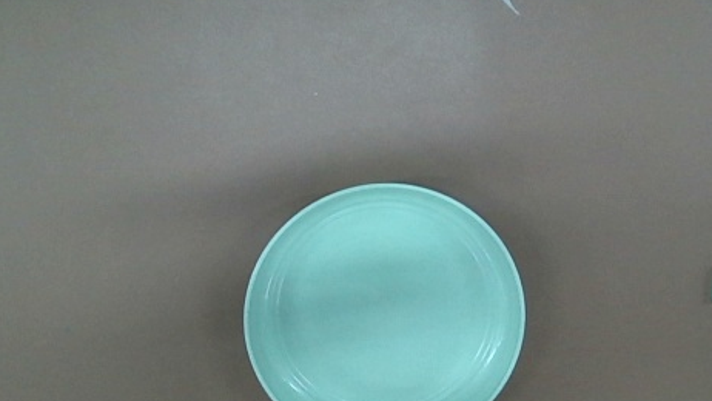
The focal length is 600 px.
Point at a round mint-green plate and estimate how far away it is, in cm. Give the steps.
Location: (386, 306)
Endpoints: (245, 317), (524, 317)
Apparent size = 524 - 245 = 279 px
True size: about 19.7 cm
Distance = focal length * true size / apparent size = 600 * 19.7 / 279 = 42.4 cm
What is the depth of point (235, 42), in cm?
40.9
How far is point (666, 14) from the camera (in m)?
0.41
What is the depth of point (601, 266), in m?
0.44
